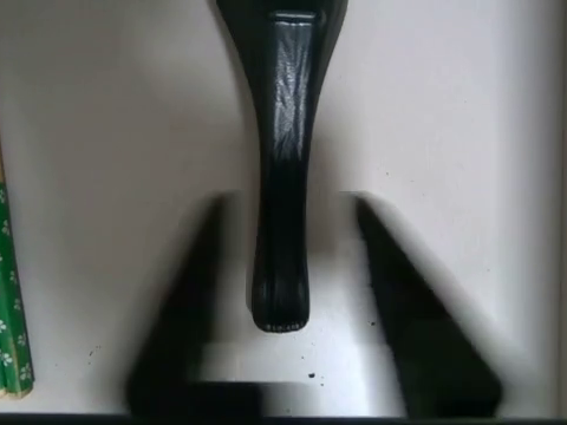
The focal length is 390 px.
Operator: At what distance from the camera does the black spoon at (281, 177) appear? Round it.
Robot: 12 cm.
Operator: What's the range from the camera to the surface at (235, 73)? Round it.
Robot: 14 cm.
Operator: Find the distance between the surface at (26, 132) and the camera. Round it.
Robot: 13 cm.
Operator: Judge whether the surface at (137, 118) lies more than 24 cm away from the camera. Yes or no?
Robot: No.
